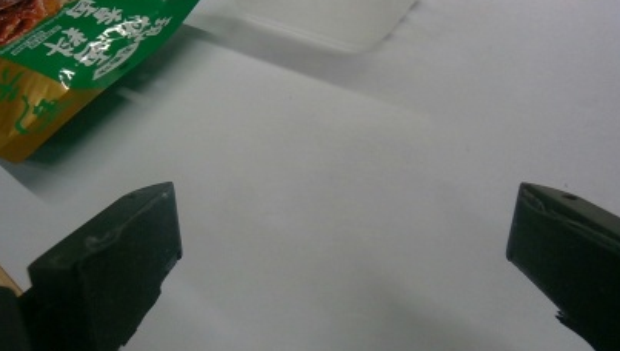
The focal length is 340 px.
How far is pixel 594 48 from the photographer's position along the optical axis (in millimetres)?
215

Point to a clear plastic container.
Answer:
[326, 16]

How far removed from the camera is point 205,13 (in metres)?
0.276

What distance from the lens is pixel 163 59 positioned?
24.5cm

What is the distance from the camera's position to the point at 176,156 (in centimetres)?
19.2

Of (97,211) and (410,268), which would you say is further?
(97,211)

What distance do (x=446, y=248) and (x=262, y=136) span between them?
115 millimetres

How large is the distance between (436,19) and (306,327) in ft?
0.751

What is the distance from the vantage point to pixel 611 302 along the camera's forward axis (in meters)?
0.062

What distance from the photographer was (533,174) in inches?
6.61

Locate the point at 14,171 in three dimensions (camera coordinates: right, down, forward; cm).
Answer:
(-17.2, -0.2, 19.5)

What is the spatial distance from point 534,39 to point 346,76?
0.434 ft

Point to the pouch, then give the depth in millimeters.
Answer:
(73,51), 236 millimeters

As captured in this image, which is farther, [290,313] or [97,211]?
[97,211]

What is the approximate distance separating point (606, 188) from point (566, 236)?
130 millimetres

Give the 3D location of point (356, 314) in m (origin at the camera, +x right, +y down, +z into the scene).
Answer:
(0.019, 0.058, 0.140)

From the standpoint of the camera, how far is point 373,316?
139 mm

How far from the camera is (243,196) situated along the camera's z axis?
0.174m

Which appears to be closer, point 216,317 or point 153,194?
point 153,194
